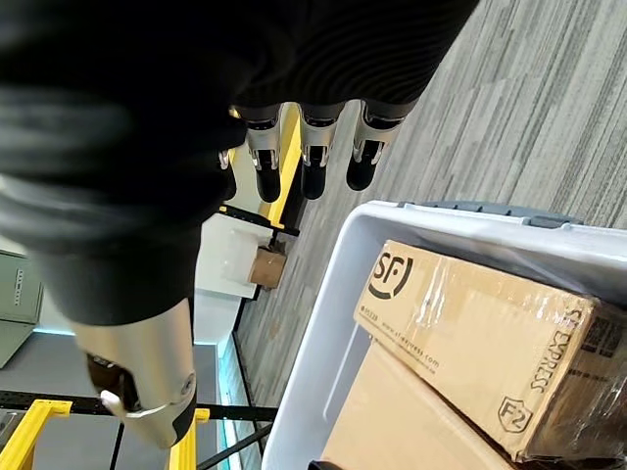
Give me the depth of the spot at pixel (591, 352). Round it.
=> 17 cm.
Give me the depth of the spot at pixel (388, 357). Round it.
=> 31 cm.
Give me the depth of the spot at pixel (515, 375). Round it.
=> 20 cm.
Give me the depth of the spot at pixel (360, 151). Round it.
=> 15 cm.
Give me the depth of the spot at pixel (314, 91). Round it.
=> 8 cm.
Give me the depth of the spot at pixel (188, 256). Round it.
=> 6 cm.
